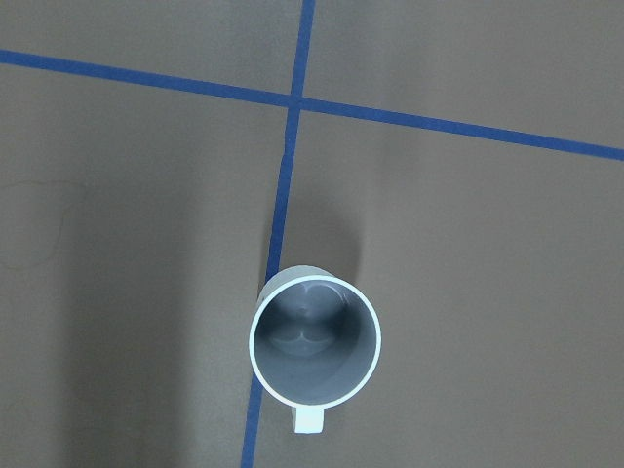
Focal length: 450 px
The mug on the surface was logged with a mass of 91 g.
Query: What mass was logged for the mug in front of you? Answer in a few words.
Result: 91 g
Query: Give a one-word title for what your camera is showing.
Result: Mug
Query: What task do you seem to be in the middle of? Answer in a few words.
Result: Possibly approaching a mug to grasp it
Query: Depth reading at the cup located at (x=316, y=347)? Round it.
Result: about 15 in
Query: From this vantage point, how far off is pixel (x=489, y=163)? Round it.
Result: about 15 in
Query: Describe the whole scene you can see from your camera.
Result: A pale, empty-looking mug with a small handle is seen from above on a plain greyish-brown surface. Two blue lines cross on the surface, and the mug sits over one of them. Nothing else is placed nearby.
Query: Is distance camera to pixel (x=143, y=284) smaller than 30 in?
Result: yes
